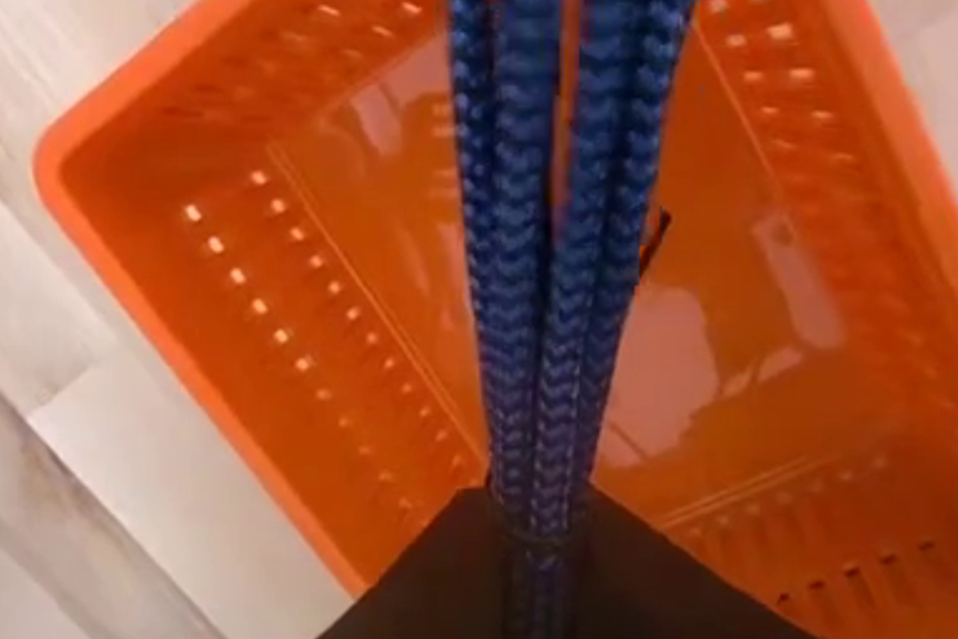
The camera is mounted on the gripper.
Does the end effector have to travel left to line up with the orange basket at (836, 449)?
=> No
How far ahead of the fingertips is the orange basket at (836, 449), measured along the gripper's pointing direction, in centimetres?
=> 7.3 centimeters
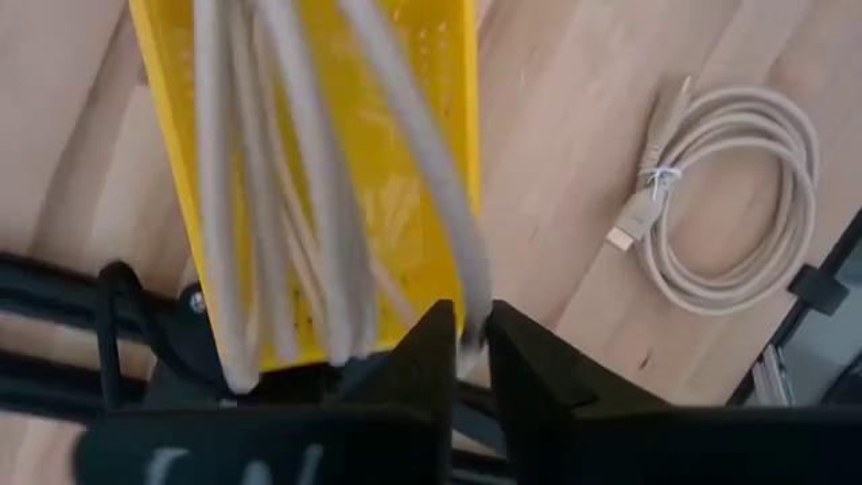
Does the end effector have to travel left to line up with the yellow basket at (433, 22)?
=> Yes
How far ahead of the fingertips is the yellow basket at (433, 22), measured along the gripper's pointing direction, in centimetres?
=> 11.4 centimeters
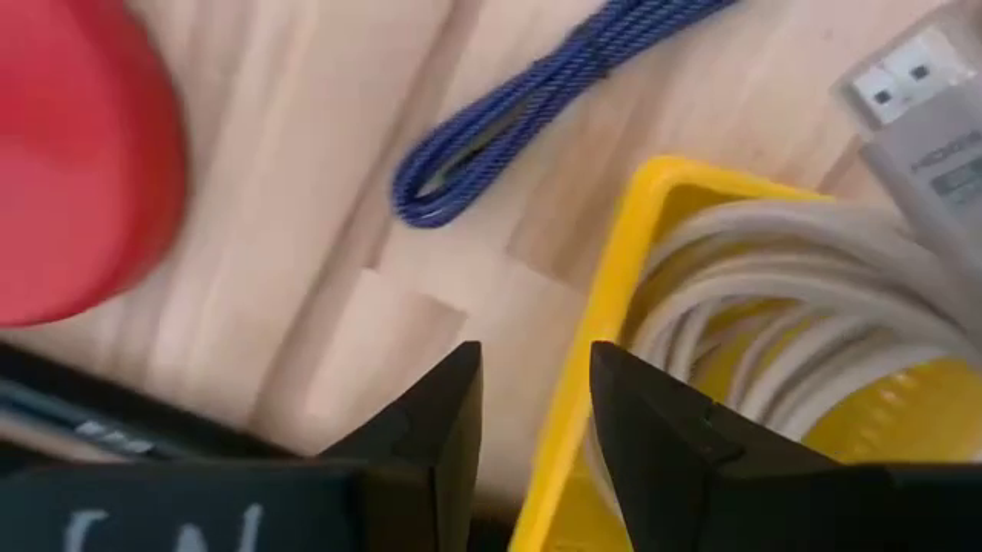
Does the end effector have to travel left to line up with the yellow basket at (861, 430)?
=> No
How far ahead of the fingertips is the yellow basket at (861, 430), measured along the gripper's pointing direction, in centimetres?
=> 6.4 centimeters
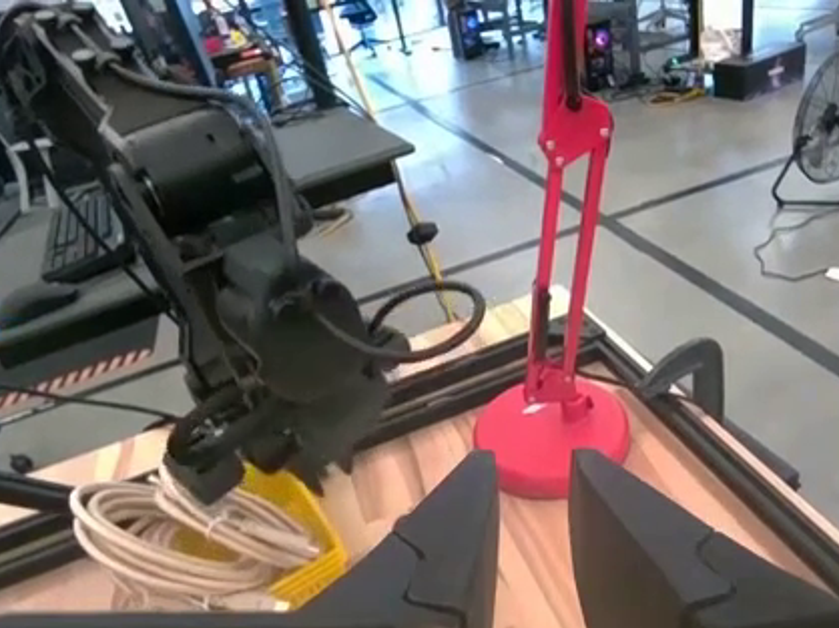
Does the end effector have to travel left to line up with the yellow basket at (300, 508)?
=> Yes
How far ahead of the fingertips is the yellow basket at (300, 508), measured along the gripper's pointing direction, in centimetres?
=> 33.9 centimeters
